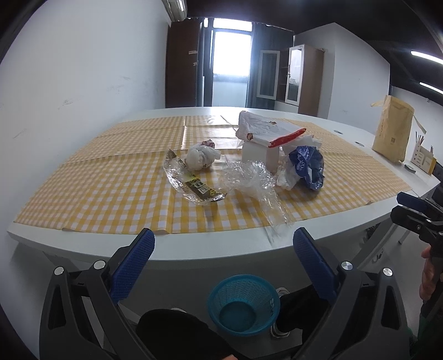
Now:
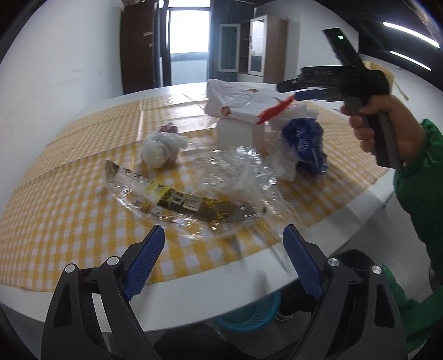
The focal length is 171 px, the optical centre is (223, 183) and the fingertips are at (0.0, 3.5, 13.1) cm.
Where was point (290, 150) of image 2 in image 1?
[292, 168]
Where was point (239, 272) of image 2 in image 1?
[239, 236]
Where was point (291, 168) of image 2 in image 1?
[291, 181]
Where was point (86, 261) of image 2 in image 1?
[134, 216]
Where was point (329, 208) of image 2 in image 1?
[316, 213]
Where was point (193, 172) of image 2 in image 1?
[221, 176]
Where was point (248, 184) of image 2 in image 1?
[254, 184]
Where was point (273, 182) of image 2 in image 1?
[272, 185]
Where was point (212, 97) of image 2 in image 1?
[242, 124]
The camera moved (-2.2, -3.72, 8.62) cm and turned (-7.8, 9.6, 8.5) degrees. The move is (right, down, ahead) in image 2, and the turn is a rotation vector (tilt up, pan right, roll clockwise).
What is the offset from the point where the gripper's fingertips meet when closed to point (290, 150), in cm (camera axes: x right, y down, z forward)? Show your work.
Same point in image 1: (292, 168)
Lens distortion: small
With the camera's turn undone = (292, 168) rotated by (7.8, -9.6, -8.5) degrees = (257, 138)
Parallax in x = 257 - 290 = -33 px
Pixels from centre = 257 - 223 = 34 px
Depth = (focal length × move right - pixels from centre × move ahead) / parallax = (171 × (-2.2) - 34 × 8.62) / (-33) = (-376.2 - 293.08) / (-33) = -669.28 / (-33) = 20.3 cm
Right of the camera ≈ 8.5 cm
Down from the camera ≈ -4.2 cm
Offset = (right, down, depth) - fingertips = (8.5, -4.2, 20.3) - (0.0, 3.5, 13.1) = (8.5, -7.7, 7.2) cm
Would closing now pinch that exact spot? no
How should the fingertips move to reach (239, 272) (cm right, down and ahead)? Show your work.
Same point in image 1: (239, 236)
Lens distortion: too large to triangulate
Estimated depth ≈ 12.6 cm
Right of the camera ≈ 1.3 cm
Down from the camera ≈ 7.2 cm
Offset = (right, down, depth) - fingertips = (1.3, 7.2, 12.6) - (0.0, 3.5, 13.1) = (1.3, 3.7, -0.5) cm
Would closing now pinch that exact spot? no
